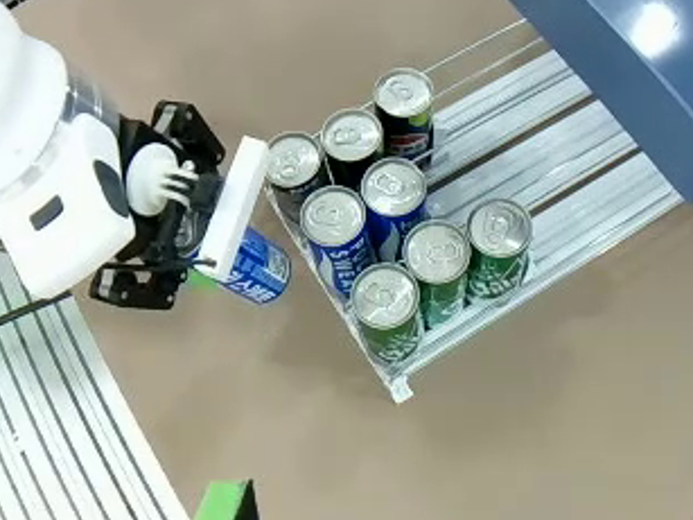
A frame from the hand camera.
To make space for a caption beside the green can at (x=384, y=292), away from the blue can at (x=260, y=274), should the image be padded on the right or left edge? Right
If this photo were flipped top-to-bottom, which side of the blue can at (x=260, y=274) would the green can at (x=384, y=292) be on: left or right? Right
